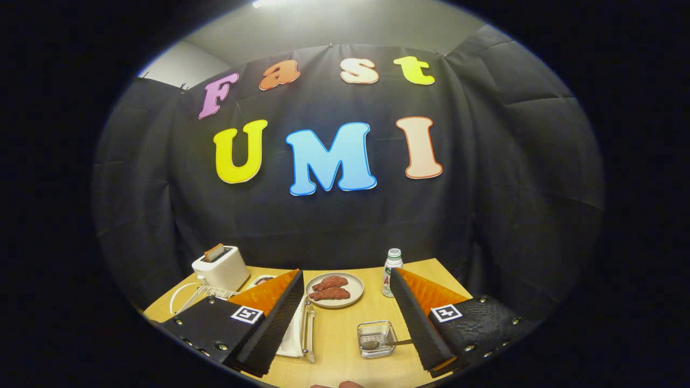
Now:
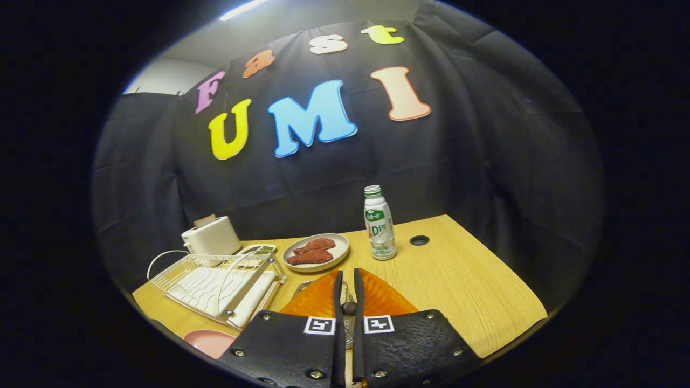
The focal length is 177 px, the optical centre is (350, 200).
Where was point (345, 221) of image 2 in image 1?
[351, 260]
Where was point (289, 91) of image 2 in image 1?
[311, 120]
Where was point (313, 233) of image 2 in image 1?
[321, 267]
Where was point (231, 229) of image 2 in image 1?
[241, 260]
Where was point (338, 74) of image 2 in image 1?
[365, 112]
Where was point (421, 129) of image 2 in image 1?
[430, 187]
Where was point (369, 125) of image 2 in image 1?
[386, 178]
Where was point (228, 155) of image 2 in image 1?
[236, 180]
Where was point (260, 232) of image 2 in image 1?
[265, 260]
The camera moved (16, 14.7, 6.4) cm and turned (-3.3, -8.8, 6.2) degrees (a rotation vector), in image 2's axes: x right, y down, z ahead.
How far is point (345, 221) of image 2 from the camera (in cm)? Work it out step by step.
Match in image 1: (351, 260)
Lens distortion: too large to triangulate
Depth by eye ≈ 65.1 cm
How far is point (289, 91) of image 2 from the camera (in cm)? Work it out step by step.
Match in image 1: (311, 120)
Lens distortion: too large to triangulate
Depth by eye ≈ 57.1 cm
